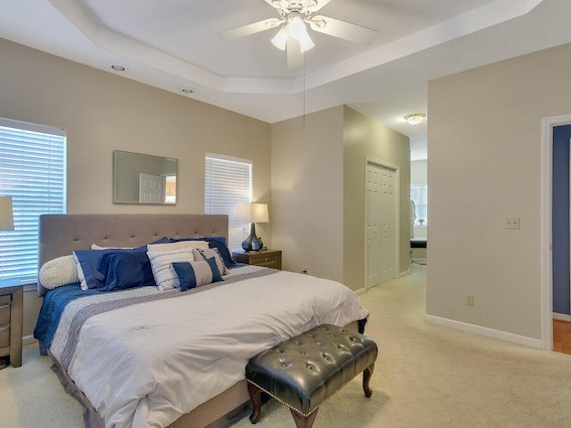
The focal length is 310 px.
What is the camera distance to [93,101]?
10.7 feet

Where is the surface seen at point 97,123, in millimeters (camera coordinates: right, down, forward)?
(-2004, -966, 3284)

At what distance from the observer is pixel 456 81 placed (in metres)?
3.37

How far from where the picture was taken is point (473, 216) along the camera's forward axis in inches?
128

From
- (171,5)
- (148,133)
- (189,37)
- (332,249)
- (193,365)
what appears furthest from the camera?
(332,249)

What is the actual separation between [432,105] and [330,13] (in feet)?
5.38

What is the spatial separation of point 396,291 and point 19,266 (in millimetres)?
4739

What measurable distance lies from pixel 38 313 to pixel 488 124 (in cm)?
484

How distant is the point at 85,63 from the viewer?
10.5ft

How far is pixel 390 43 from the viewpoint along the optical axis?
3059 millimetres

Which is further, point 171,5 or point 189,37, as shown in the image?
point 189,37

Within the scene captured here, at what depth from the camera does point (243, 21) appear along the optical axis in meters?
2.82

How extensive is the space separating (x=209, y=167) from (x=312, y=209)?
1.62m

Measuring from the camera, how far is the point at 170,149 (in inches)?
153

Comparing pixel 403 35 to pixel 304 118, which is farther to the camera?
pixel 304 118

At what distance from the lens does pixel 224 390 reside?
169cm

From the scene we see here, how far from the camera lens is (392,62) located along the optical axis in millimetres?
3111

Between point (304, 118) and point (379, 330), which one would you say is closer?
point (379, 330)

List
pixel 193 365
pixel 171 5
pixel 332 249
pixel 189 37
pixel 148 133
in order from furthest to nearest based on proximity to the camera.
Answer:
1. pixel 332 249
2. pixel 148 133
3. pixel 189 37
4. pixel 171 5
5. pixel 193 365

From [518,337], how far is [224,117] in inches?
173

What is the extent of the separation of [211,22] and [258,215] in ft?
8.22

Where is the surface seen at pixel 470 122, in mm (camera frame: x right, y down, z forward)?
(1991, -985, 3263)

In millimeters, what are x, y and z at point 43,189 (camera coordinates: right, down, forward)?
(-2347, -235, 3001)
